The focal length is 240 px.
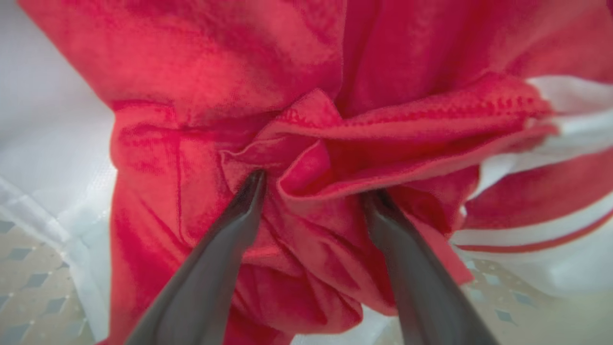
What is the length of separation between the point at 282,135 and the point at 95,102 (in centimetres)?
8.1

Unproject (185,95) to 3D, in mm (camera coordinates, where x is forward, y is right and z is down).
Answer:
(83, -44, -25)

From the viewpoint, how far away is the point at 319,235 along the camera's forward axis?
0.10m

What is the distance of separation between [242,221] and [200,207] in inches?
1.16

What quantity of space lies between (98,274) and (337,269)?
0.358 ft

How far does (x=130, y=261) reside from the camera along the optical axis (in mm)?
94

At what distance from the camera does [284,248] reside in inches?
4.17

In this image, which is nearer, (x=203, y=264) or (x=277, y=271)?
(x=203, y=264)

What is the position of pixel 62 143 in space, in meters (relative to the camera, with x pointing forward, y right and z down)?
(0.091, -0.101, -0.008)

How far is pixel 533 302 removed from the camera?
0.10 m

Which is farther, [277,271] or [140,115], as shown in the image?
[277,271]

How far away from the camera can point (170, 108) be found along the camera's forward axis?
0.288 ft

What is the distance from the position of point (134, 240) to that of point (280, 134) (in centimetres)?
7.8

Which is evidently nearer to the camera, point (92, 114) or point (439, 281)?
point (439, 281)

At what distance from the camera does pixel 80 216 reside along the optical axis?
0.337 ft

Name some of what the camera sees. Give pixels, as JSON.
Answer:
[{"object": "red clothing", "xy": [215, 72]}]

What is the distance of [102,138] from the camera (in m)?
0.10

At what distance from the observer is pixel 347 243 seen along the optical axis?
3.77 inches
